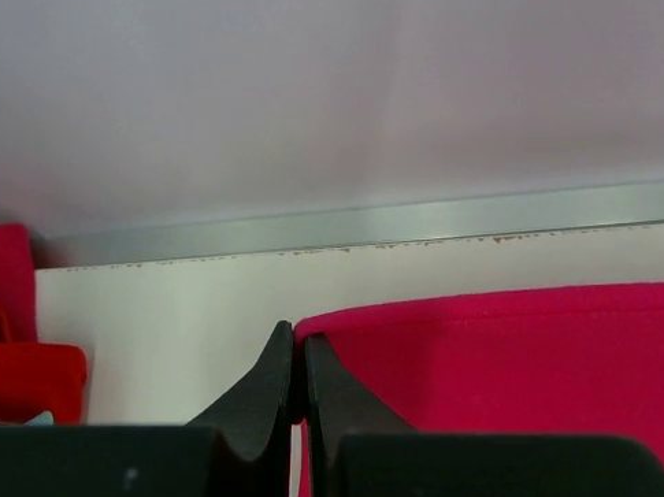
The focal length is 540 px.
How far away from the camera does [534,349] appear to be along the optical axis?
0.501 ft

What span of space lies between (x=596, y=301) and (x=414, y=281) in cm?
11.3

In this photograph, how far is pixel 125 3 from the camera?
166 mm

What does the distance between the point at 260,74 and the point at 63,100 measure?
0.078 m

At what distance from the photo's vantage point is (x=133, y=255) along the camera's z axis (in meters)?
0.295

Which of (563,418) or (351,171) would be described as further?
(351,171)

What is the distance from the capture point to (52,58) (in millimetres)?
185

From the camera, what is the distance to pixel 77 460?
32mm

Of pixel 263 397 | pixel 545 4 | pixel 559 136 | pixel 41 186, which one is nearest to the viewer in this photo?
pixel 263 397

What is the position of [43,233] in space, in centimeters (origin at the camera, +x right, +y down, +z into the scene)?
(-16.8, -0.9, 30.4)

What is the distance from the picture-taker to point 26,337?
0.852ft

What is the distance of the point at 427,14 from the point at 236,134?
0.304 ft

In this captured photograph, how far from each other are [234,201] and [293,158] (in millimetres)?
50

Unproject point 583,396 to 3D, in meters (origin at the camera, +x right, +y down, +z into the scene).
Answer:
(0.074, 0.044, 0.159)

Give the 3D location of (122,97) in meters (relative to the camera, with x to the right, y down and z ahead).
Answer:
(-0.080, -0.058, 0.205)

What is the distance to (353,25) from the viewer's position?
17.9cm

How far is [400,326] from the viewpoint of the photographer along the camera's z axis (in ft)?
0.473

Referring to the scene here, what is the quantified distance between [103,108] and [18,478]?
205 millimetres

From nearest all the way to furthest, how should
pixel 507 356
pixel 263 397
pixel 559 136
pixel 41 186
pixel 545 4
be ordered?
pixel 263 397 < pixel 507 356 < pixel 545 4 < pixel 559 136 < pixel 41 186

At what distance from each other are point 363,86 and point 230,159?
7.3cm

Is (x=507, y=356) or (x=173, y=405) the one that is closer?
(x=507, y=356)

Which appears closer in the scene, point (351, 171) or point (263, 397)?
point (263, 397)

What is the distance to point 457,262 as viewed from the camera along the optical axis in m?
0.258
